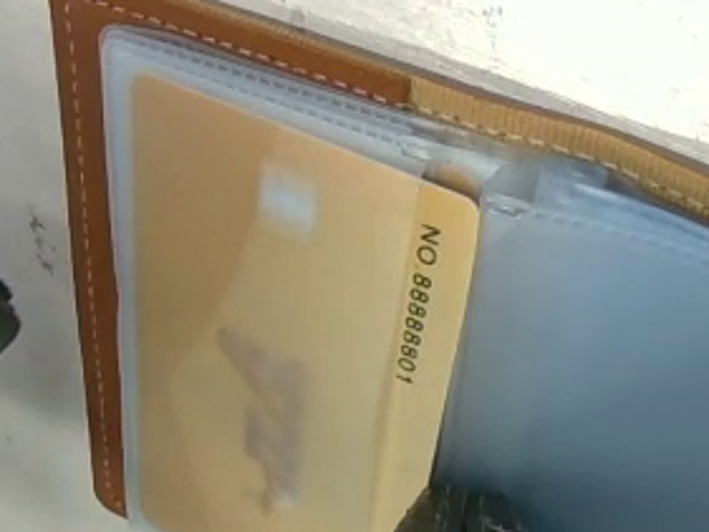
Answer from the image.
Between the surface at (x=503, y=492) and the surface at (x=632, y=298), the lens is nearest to the surface at (x=632, y=298).
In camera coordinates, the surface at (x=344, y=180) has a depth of thirteen centimetres.
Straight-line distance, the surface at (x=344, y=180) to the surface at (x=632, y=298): four centimetres.
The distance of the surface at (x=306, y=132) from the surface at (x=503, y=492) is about six centimetres.
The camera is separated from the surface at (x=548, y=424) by thirteen centimetres.
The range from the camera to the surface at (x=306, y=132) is thirteen centimetres.
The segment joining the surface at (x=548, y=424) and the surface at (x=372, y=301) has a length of three centimetres.
